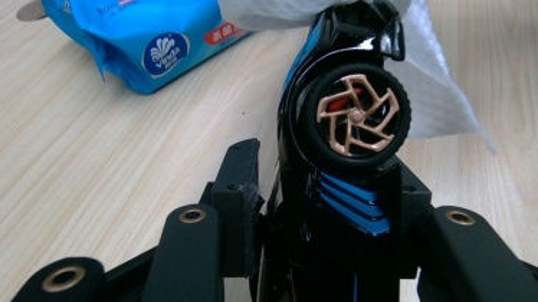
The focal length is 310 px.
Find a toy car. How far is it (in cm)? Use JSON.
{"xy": [341, 150], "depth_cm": 7.9}
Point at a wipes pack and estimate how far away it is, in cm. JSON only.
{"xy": [140, 29], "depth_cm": 20.3}
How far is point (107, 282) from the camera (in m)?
0.060
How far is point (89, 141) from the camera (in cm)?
21.7
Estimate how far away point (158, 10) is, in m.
0.209
